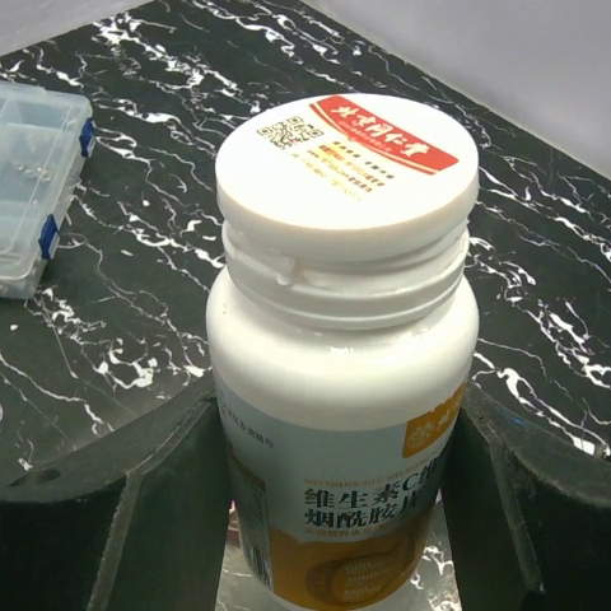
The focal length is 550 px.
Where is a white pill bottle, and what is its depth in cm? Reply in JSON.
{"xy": [341, 312], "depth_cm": 7.7}
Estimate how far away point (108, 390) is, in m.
0.385
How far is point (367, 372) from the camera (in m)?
0.082
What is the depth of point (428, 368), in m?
0.085
